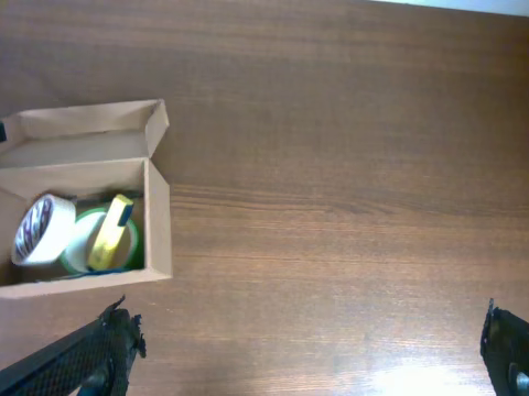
**How far is the pale tape roll at pixel (44, 232) from the end effector fingertips in centimetres?**
44.2 cm

